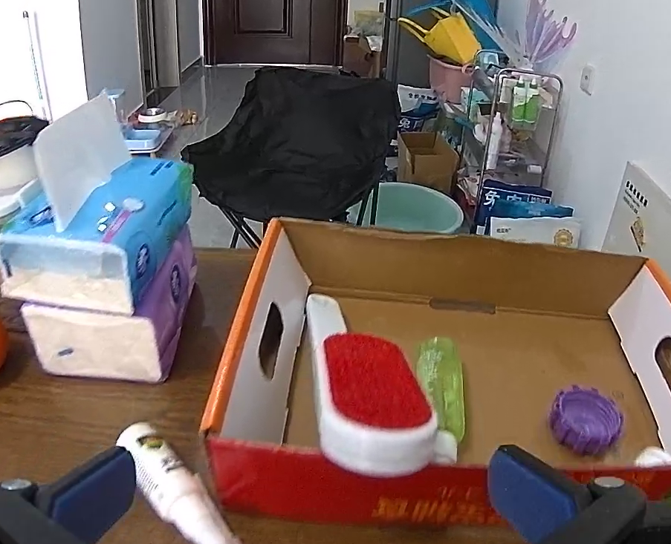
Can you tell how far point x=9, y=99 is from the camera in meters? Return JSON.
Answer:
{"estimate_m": 2.39}
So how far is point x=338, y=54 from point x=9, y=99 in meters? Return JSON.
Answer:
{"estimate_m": 2.80}
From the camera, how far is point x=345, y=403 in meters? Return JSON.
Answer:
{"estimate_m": 0.25}
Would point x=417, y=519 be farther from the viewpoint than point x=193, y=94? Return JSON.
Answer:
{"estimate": false}
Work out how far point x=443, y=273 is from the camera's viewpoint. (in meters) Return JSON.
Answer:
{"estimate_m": 0.47}
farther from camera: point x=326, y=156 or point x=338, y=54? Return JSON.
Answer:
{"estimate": "point x=338, y=54"}
